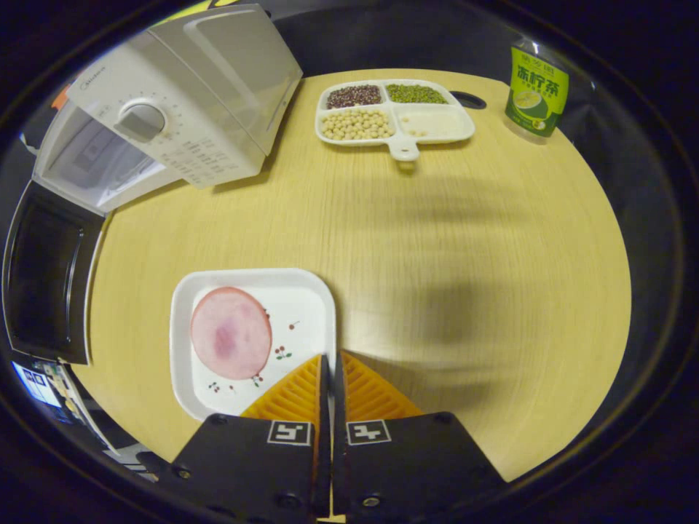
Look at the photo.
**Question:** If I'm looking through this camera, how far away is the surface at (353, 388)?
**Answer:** 10.2 centimetres

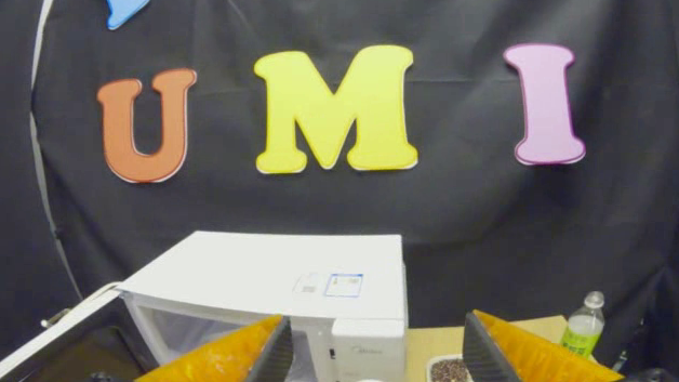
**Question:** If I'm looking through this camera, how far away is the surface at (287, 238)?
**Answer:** 63.8 centimetres

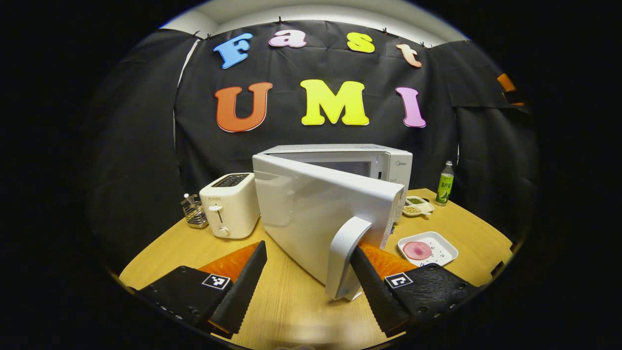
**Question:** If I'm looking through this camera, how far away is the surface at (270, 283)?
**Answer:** 22.9 centimetres

